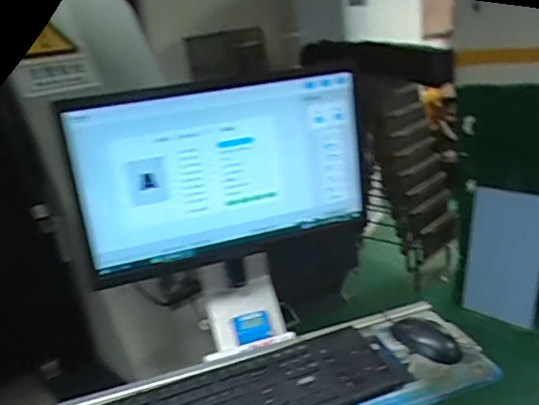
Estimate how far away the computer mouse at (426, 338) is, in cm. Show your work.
Opposite edges: (390, 327), (462, 357)
True size ≈ 12.0 cm
Size in pixels = √((462 − 390)² + (357 − 327)²) = 78 px
Focal length ≈ 540 px
Distance from the camera = focal length × true size / size in pixels = 540 × 12.0 / 78 = 83.1 cm
